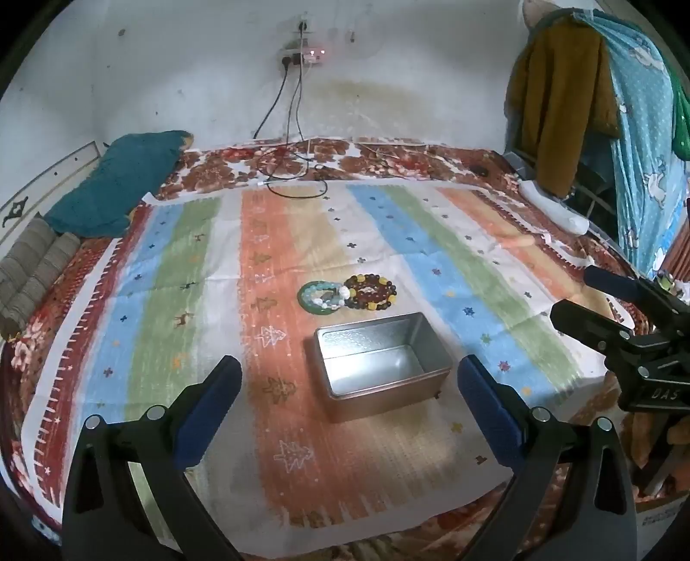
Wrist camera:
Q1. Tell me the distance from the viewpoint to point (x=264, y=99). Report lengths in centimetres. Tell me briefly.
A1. Somewhere near 83.5 centimeters.

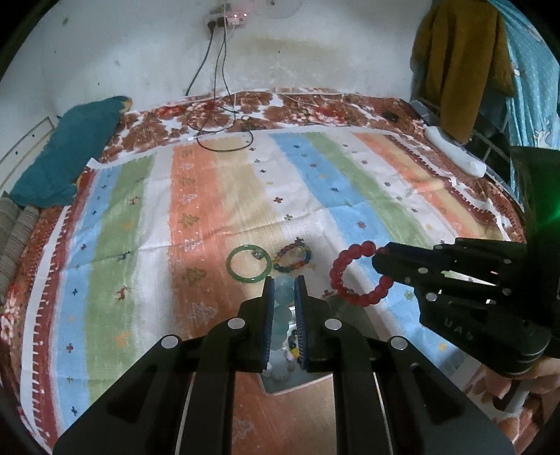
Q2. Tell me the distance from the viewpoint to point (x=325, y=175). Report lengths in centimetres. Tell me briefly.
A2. Somewhere near 53.3 centimeters.

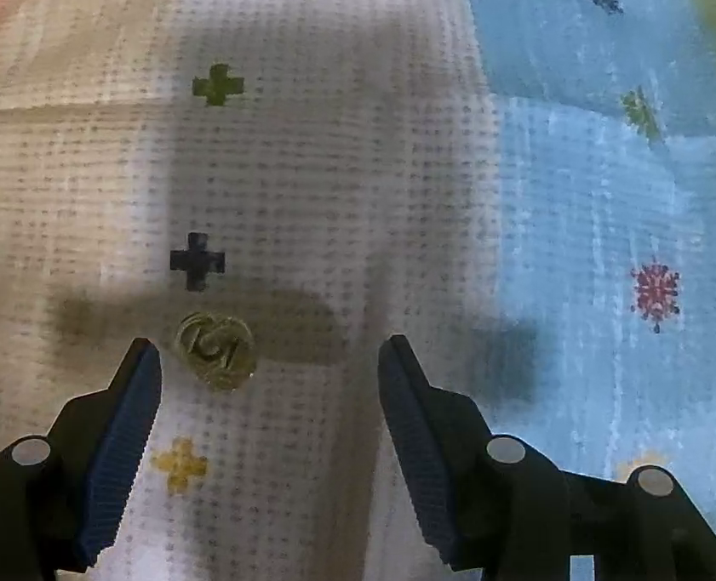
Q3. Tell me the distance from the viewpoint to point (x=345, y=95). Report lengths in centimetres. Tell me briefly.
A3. Somewhere near 14.9 centimeters.

